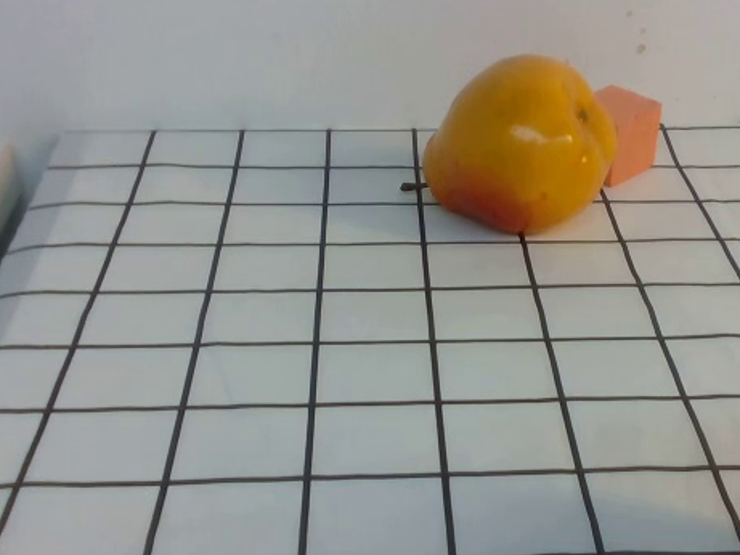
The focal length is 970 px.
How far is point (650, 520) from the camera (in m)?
0.339
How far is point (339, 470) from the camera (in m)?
0.353
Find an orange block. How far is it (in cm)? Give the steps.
Pixel: (634, 111)
Opposite edges: (627, 90), (636, 173)
Apparent size = √((636 - 627)² + (173 - 90)²) = 83 px
Physical size ≈ 4.4 cm
Distance = focal length × physical size / apparent size = 970 × 4.4 / 83 = 51.4 cm
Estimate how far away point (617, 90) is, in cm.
53.6
